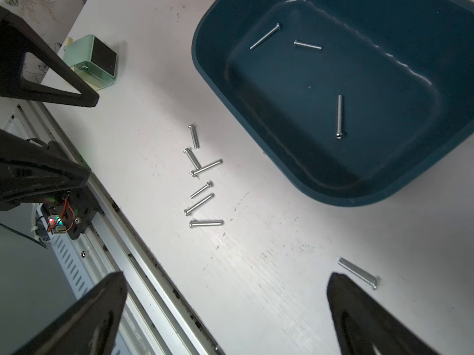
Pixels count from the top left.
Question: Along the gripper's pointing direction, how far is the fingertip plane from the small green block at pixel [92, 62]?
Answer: 31.8 centimeters

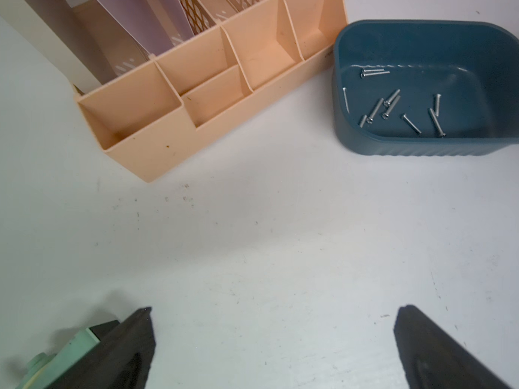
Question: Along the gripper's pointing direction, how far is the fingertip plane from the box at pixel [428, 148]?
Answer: 21.7 centimeters

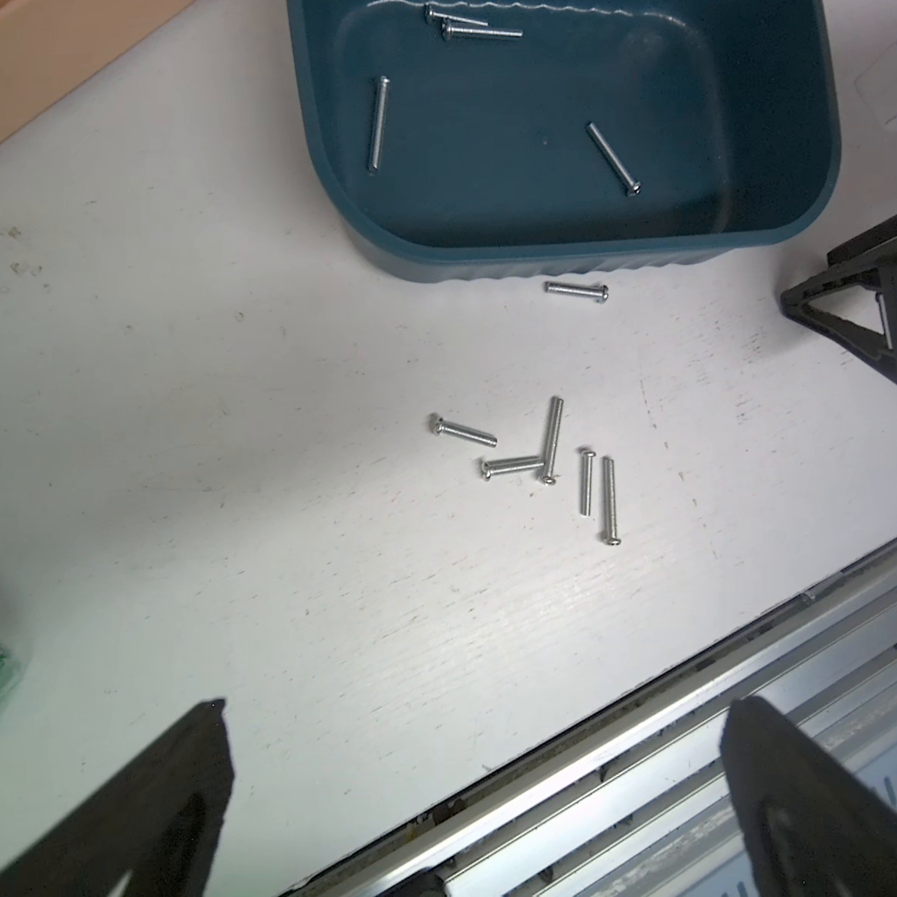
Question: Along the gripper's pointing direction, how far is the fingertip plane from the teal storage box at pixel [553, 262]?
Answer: 15.9 centimeters

